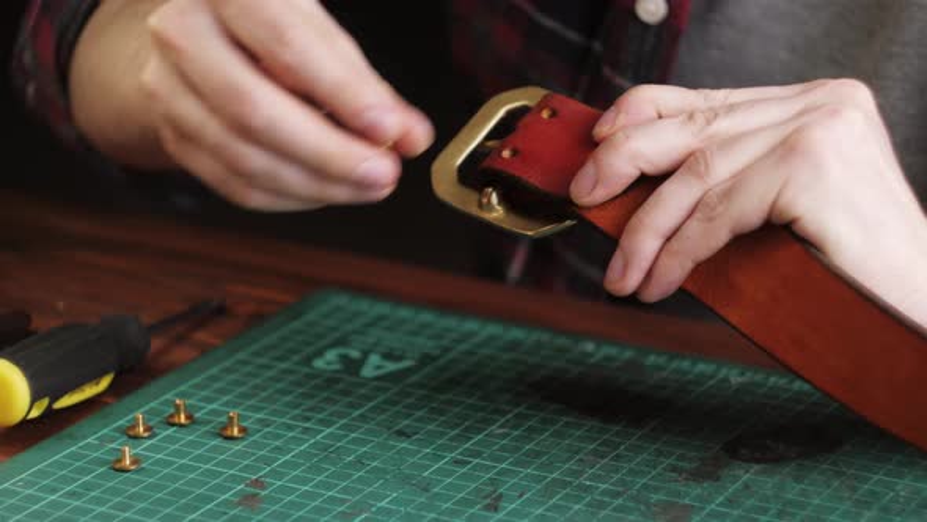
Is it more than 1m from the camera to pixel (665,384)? No.
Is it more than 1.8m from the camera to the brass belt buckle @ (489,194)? No.
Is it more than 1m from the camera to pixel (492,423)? No.
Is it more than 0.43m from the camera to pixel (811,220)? Yes.
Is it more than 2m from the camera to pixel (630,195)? No.
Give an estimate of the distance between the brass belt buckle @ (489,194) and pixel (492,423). 0.093m.
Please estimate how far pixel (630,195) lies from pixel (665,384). 0.111m.
